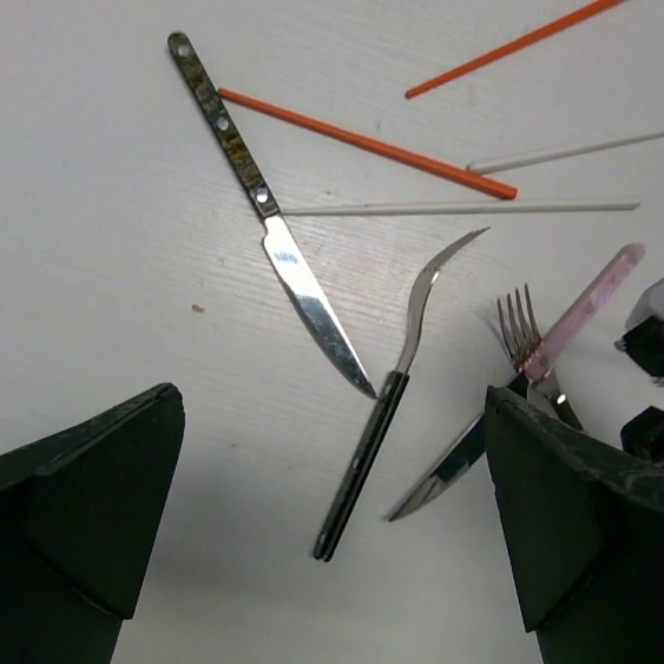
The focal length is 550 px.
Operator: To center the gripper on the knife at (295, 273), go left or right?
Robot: left
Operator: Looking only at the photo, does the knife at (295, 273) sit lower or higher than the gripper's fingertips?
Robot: higher
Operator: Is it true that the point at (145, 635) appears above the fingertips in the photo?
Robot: no
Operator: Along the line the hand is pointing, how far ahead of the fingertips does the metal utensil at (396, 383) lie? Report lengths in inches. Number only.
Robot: 3.8
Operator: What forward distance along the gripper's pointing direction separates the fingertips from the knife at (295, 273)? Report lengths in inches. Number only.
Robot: 5.7
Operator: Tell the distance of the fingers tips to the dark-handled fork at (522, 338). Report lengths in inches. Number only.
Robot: 8.6
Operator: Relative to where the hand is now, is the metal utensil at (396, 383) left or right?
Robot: right
